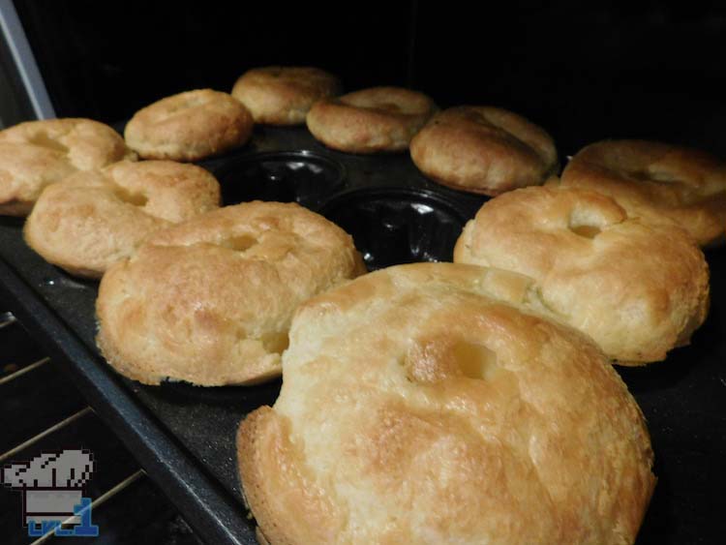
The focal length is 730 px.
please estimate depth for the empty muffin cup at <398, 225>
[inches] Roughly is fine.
about 13 inches

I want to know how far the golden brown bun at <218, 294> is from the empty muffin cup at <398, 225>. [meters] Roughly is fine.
about 0.13 meters

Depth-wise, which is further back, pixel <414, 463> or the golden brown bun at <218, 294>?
the golden brown bun at <218, 294>

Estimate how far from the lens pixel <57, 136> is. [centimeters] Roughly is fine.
about 33 centimeters

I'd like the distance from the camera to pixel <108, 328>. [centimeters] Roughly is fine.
about 23 centimeters

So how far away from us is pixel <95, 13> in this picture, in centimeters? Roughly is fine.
about 36 centimeters

